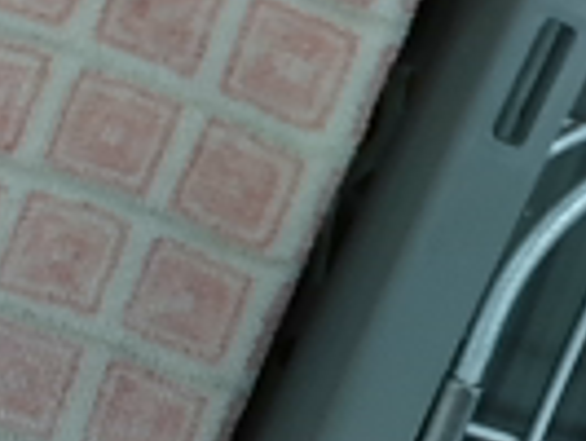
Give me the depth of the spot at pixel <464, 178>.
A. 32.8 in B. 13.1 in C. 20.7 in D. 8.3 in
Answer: D
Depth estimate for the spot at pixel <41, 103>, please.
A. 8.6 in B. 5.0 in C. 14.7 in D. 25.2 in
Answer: A
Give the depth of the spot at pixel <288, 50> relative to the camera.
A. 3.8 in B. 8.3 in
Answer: B
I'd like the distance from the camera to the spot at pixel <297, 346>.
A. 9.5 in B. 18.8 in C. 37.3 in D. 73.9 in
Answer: A
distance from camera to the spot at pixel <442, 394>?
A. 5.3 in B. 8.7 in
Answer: B
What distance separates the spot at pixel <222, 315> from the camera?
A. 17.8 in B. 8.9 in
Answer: B
